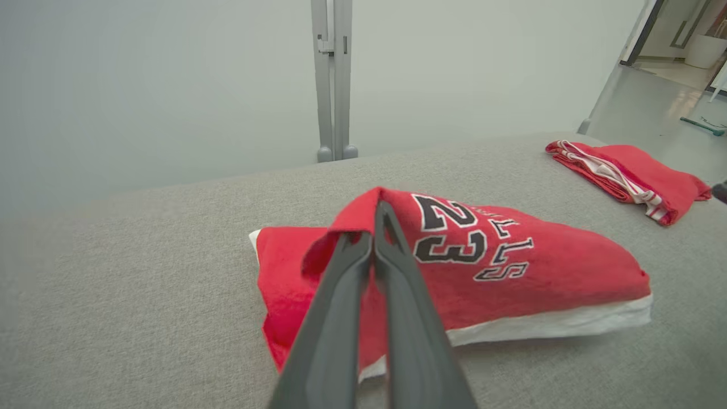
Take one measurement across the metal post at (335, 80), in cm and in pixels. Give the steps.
Real span ≈ 8.0 cm
Edge pixels: (315, 81), (350, 80)
Apparent span = √((350 − 315)² + (81 − 80)²) = 35 px
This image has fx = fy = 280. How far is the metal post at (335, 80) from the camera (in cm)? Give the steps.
Distance from the camera = focal length × real span / apparent span = 280 × 8.0 / 35 = 64.0 cm
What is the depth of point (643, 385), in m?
0.200
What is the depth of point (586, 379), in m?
0.201
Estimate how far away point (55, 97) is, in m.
0.483
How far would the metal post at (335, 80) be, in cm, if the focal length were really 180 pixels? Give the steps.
Distance from the camera = focal length × real span / apparent span = 180 × 8.0 / 35 = 41.1 cm
